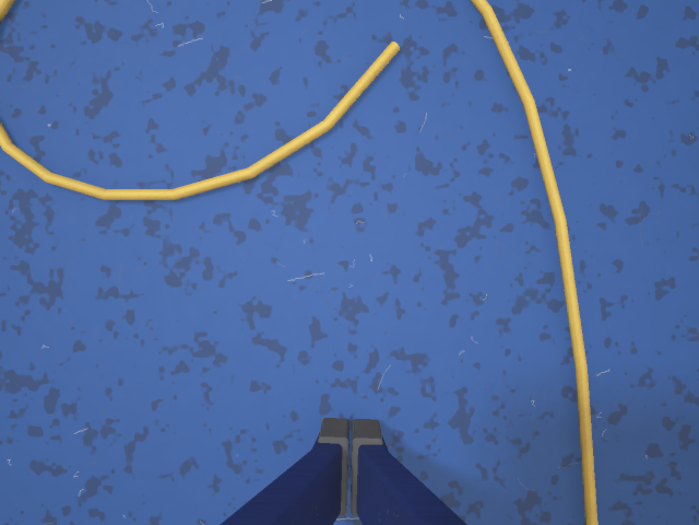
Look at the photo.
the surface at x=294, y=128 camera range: 14.1 centimeters
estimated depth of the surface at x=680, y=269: 14.2 centimeters
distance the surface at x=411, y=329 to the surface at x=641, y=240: 7.8 centimeters
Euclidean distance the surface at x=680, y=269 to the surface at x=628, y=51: 7.1 centimeters
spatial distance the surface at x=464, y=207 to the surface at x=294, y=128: 5.9 centimeters
